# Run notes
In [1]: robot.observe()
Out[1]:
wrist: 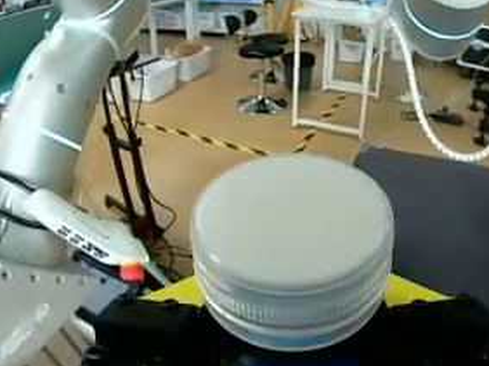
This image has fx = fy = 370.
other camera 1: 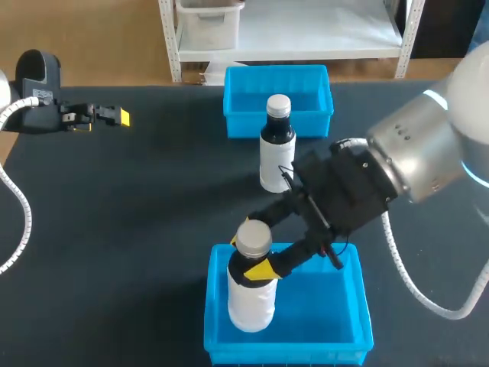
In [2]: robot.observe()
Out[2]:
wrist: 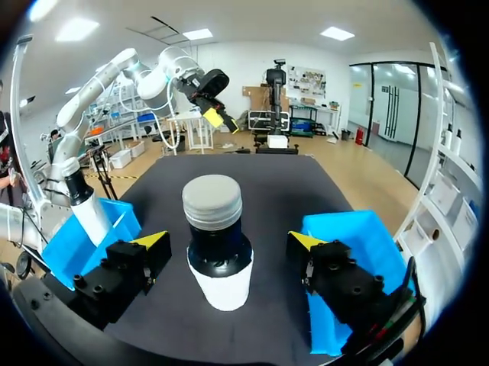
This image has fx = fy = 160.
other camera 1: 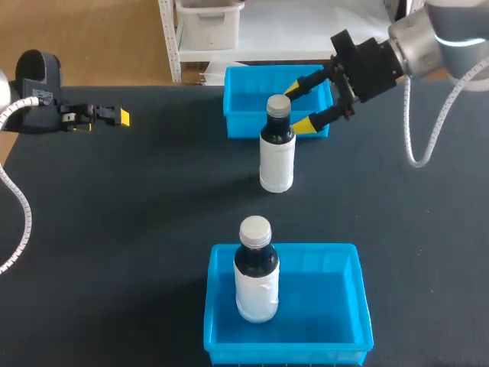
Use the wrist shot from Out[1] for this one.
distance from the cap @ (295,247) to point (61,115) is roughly 40.2 cm
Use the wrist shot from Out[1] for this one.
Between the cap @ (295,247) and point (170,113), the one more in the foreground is the cap @ (295,247).
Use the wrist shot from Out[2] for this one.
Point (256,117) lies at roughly 358.5 cm from the camera.
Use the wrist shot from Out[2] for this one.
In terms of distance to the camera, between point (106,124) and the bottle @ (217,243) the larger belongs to point (106,124).
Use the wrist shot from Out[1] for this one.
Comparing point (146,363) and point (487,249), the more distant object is point (487,249).
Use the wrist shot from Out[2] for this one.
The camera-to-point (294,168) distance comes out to 55.2 cm.
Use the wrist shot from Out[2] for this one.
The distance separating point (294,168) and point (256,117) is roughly 335.8 cm.
